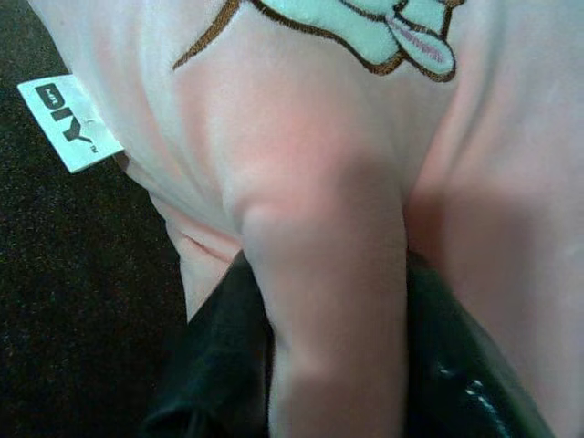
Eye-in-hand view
Depth-wise, the surface at [568, 119] exceeds the surface at [302, 95] by 0.031 metres.
The surface at [414, 187] and the surface at [185, 253] differ in depth, and the closer of them is the surface at [414, 187].
The camera's distance to the surface at [346, 257] comes out to 0.062 metres.
From the lens, the surface at [241, 328] is about 0.061 metres away.
From the viewpoint of this photo, the surface at [263, 187] is 0.066 metres away.
The surface at [346, 257] lies at a distance from the surface at [414, 187] of about 0.040 metres.
distance from the surface at [302, 95] to the surface at [185, 253] is roughly 0.077 metres
